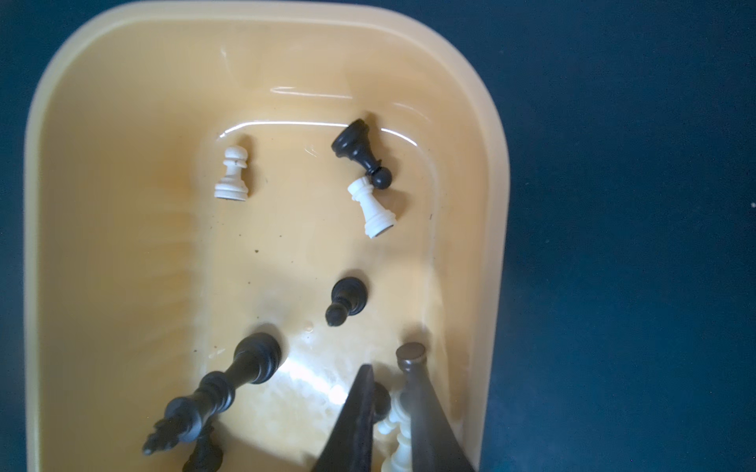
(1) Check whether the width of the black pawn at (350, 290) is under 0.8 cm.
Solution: no
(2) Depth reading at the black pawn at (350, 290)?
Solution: about 14.1 cm
